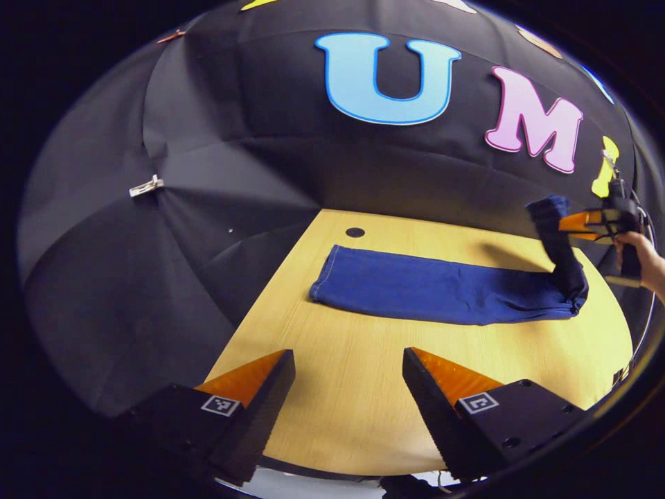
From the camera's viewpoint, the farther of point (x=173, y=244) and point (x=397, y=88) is point (x=173, y=244).
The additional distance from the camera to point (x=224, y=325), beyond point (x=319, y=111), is 0.19 metres.
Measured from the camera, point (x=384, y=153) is 0.49 metres away.
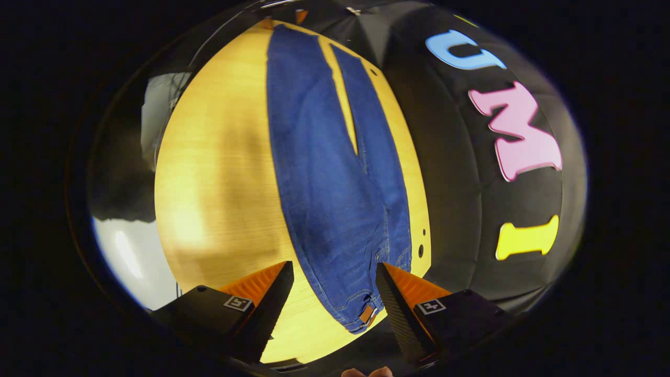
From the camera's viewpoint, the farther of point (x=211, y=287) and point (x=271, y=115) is point (x=271, y=115).
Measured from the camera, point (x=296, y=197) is 0.21 metres away.
